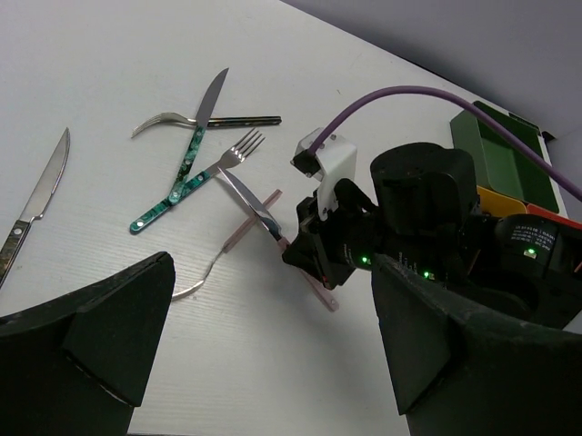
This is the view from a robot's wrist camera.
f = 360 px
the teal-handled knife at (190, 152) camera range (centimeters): 44.5
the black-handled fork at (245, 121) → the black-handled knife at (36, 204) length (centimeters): 27.6
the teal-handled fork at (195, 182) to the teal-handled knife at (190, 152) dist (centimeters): 4.0
